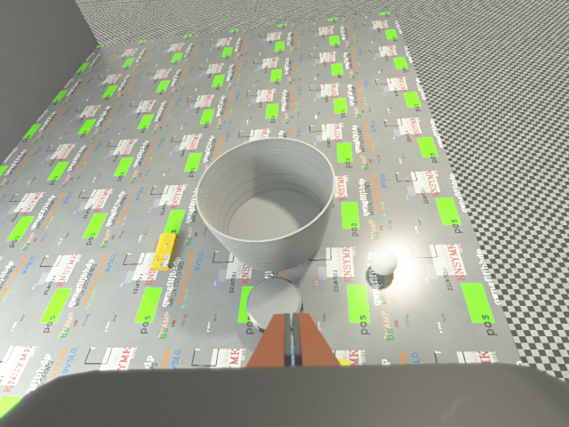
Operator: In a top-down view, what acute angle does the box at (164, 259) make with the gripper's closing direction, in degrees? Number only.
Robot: 88
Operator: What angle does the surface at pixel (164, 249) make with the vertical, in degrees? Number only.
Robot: 90
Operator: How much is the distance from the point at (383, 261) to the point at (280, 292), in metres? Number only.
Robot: 0.165
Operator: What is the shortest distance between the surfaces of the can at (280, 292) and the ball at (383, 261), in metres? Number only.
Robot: 0.122
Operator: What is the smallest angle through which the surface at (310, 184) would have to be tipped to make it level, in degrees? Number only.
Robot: 79
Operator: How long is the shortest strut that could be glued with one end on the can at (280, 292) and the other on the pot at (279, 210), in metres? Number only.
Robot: 0.019
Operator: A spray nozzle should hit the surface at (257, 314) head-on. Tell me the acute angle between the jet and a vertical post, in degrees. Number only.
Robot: 1
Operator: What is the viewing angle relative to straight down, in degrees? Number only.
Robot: 39
